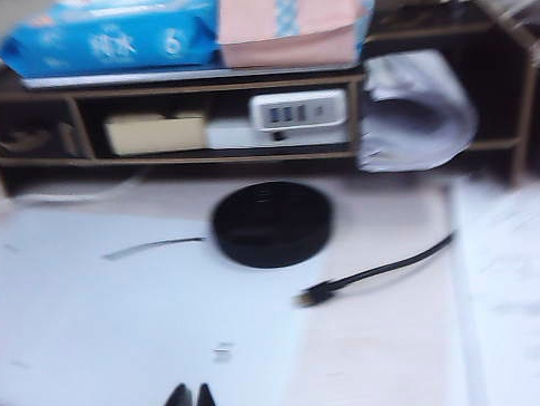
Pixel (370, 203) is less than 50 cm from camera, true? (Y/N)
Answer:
Y
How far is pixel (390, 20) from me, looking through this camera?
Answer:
~52.0 cm
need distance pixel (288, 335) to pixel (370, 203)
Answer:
~16.1 cm
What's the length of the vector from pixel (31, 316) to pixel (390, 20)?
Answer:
~42.7 cm
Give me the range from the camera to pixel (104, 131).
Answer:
~47.0 cm
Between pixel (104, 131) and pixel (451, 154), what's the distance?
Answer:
~30.5 cm
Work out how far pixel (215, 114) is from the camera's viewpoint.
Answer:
~46.6 cm
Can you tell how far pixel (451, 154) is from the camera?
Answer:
~37.7 cm
